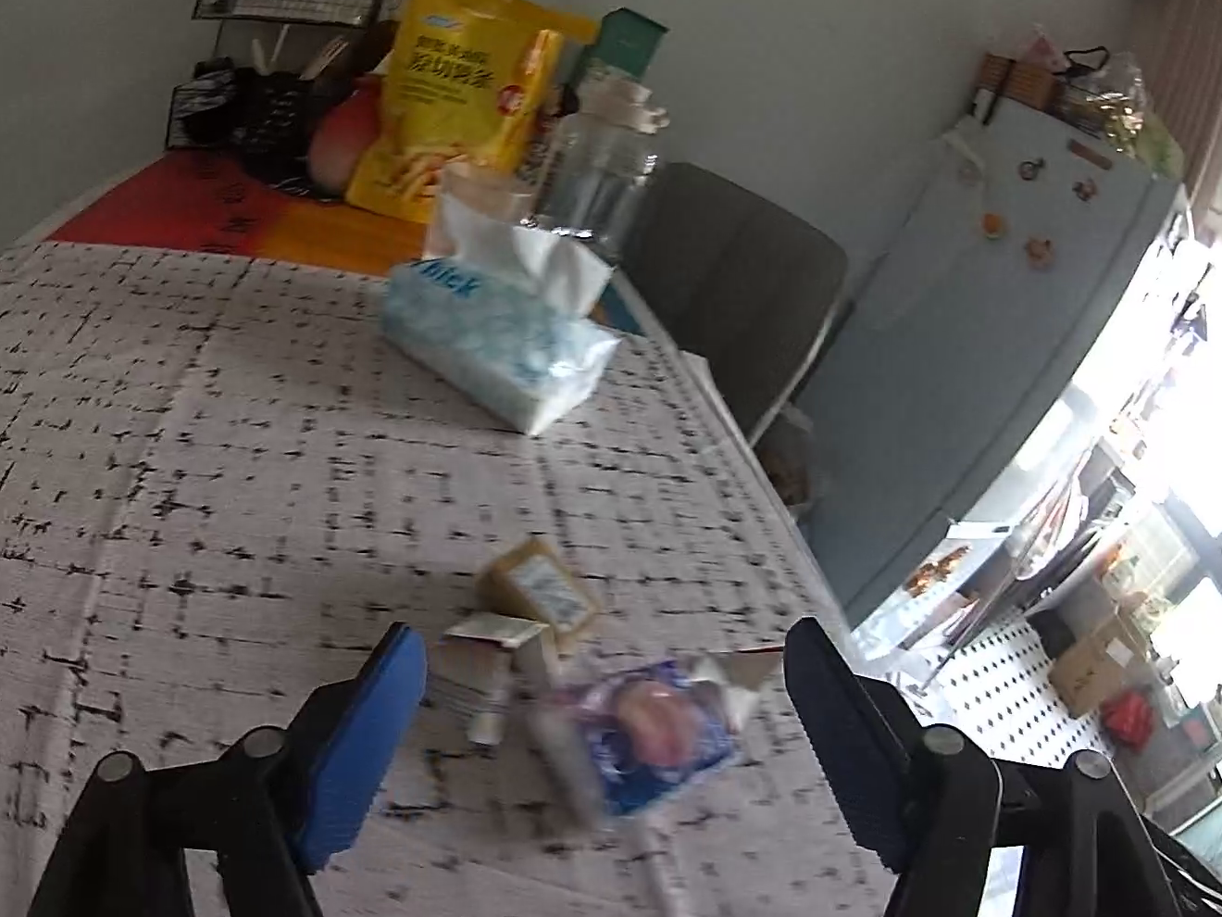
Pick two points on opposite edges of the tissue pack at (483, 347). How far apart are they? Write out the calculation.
True size ≈ 7.6 cm
Endpoints: (462, 390), (516, 284)
Size in the image = √((516 - 462)² + (390 - 284)²) = 119 px
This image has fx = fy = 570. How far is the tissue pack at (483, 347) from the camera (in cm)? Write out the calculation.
Distance = focal length × true size / size in the image = 570 × 7.6 / 119 = 36.4 cm
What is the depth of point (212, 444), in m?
0.242
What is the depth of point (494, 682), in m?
0.199
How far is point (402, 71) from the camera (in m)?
0.458
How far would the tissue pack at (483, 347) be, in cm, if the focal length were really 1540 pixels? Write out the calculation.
Distance = focal length × true size / size in the image = 1540 × 7.6 / 119 = 98.4 cm
